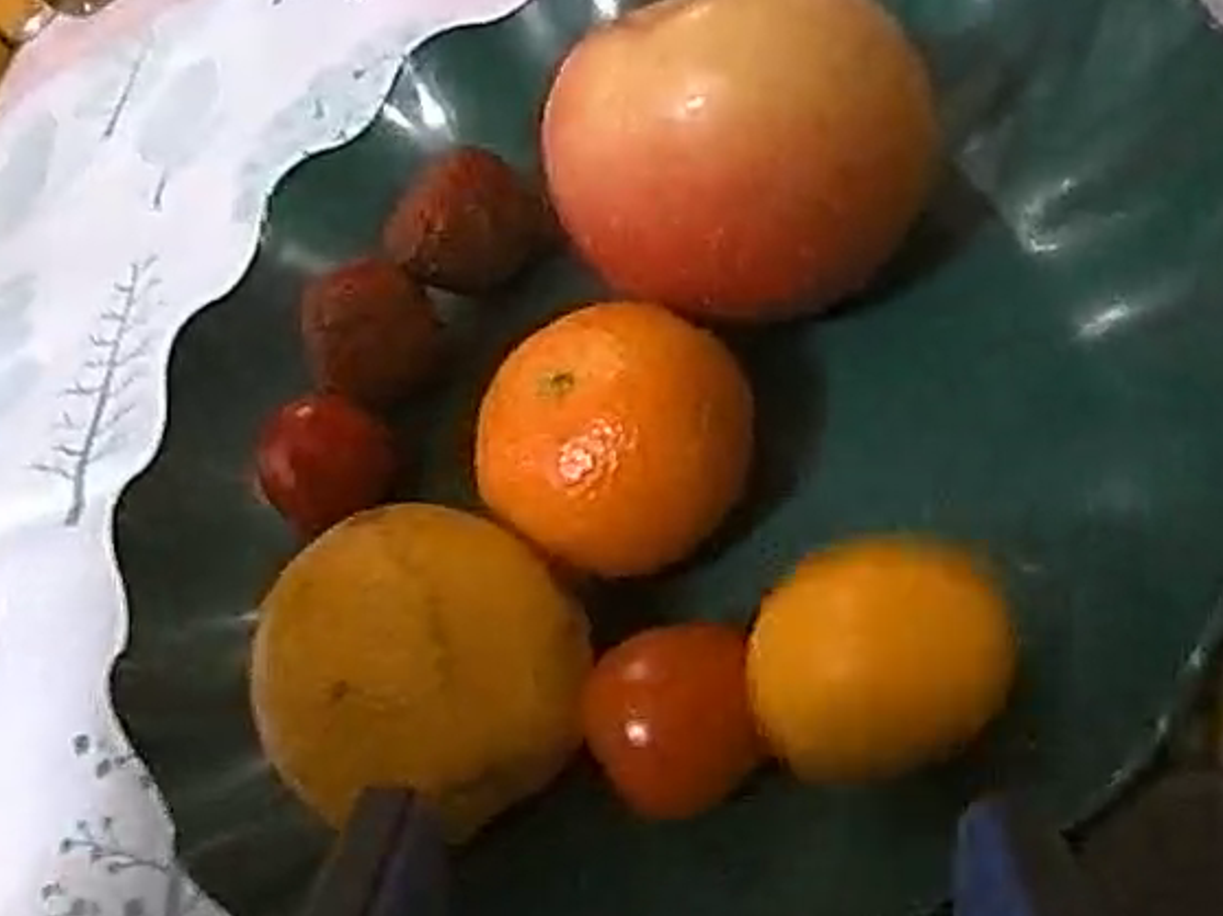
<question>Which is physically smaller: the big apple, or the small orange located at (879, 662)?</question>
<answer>The small orange.</answer>
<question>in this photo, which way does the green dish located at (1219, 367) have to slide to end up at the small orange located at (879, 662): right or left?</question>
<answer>Left.</answer>
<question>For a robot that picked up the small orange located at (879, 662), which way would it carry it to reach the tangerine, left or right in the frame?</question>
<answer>Left.</answer>
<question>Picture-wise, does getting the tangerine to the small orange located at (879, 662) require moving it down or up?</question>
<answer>Down.</answer>
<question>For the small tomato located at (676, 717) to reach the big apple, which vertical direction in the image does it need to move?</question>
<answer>Up.</answer>
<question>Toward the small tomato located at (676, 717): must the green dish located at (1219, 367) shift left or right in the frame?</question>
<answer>Left.</answer>
